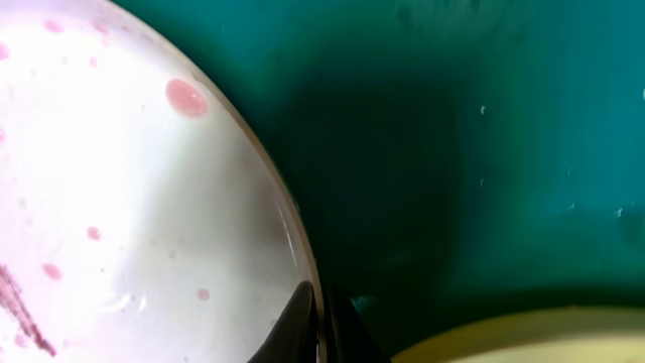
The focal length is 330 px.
Q: Give me a length estimate for the droplet at (x=186, y=100). (Unit: cm) Reply in plain English.
A: About 1.5 centimeters, I think.
Q: Which is the far one, the white plate at (x=155, y=247) or the droplet at (x=186, y=100)? Reply in plain English.
A: The white plate, by depth.
